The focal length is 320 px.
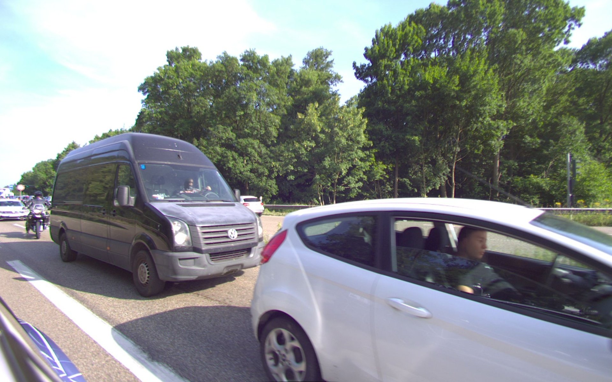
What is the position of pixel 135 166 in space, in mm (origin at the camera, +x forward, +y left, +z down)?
(5254, 2731, -382)

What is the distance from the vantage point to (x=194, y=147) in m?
6.59

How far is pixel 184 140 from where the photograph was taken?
669 centimetres

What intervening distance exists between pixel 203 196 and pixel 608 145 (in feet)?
158

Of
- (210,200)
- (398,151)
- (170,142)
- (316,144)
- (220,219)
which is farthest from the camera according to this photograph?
(398,151)

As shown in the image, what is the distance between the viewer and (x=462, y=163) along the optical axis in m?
41.9

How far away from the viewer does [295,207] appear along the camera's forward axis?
2841 millimetres

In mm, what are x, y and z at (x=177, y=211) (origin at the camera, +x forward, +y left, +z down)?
(4681, 1828, 304)

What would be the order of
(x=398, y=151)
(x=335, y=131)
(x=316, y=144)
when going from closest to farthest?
(x=335, y=131), (x=316, y=144), (x=398, y=151)

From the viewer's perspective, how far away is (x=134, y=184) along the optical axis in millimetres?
5062

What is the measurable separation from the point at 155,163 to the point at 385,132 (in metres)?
28.2

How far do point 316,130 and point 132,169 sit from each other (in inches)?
818

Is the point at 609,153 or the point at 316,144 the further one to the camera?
the point at 609,153

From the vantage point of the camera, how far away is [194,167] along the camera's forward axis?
6.02 m

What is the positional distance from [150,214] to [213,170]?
1.90 m

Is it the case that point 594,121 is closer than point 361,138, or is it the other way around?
point 361,138

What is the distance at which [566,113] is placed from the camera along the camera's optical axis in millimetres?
39729

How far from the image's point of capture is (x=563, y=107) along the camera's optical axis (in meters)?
41.0

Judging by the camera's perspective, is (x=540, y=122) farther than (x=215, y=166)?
Yes

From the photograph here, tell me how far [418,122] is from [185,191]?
29848 millimetres

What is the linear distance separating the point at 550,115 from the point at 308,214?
4323 cm

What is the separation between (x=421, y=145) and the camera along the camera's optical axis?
33021 millimetres

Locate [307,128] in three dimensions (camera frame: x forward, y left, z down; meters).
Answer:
(25.65, -0.50, -4.86)
